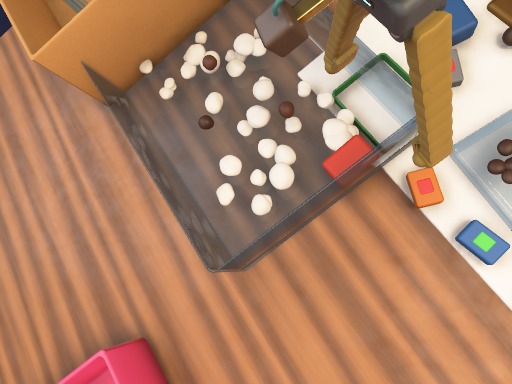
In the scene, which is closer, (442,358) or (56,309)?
(442,358)

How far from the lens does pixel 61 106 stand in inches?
31.67

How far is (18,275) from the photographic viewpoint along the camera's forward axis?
746 millimetres

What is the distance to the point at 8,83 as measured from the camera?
2.861 ft

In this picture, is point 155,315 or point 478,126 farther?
point 155,315

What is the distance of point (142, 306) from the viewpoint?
25.48 inches

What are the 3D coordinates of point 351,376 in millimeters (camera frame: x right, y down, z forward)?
(142, 274, 525)

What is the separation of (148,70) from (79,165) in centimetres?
25.1

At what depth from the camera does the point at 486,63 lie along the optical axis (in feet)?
1.79

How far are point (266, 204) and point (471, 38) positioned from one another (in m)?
0.42

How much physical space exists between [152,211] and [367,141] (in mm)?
413

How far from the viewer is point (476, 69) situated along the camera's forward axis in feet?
1.80

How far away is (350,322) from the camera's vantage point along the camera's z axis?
1.770 ft

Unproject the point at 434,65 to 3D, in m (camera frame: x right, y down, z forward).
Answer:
(0.135, -0.095, 0.267)

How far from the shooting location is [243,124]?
0.62 meters

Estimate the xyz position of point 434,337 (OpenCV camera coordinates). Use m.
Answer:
(0.254, 0.207, 0.503)

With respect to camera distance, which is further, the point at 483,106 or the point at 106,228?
the point at 106,228

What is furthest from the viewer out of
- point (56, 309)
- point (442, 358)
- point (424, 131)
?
point (56, 309)

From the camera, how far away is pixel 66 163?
0.77 m

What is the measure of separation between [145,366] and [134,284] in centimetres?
14.7

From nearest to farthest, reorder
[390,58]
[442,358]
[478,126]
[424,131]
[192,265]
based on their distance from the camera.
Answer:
[424,131]
[442,358]
[478,126]
[390,58]
[192,265]

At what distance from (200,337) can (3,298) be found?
461mm

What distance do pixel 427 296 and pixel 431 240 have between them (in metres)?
0.08
